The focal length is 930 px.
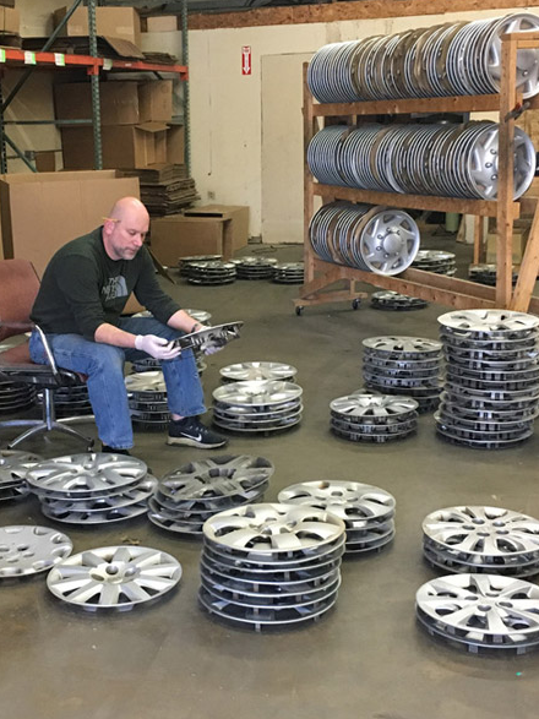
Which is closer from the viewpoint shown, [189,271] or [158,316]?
[158,316]

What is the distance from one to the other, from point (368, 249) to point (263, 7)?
6482 mm

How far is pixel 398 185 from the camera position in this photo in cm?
707

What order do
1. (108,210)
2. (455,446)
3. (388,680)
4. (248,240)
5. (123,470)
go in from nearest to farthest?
(388,680) → (123,470) → (455,446) → (108,210) → (248,240)

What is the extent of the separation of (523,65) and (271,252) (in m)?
6.23

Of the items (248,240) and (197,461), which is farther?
(248,240)

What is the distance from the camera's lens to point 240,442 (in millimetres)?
5280

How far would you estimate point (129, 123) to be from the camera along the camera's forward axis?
11.6 meters

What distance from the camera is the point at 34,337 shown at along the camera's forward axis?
16.2 ft

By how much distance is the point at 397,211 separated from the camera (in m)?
7.85

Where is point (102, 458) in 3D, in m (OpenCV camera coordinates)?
(-0.81, 0.48, 4.50)

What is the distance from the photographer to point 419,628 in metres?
3.31

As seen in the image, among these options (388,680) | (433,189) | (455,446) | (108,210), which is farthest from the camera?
(108,210)

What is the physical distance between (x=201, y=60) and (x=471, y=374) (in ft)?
30.9

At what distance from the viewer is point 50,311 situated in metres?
4.97

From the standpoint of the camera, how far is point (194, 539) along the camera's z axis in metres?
4.05

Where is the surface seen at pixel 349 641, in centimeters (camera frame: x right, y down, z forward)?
(28, 98, 323)

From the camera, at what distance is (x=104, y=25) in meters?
11.3

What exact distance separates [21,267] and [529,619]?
3.47 meters

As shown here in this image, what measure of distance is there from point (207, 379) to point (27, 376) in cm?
190

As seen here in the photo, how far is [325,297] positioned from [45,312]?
167 inches

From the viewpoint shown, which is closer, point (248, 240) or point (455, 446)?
point (455, 446)

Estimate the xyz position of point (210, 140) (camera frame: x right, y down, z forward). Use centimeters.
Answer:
(-86, -318, 1343)
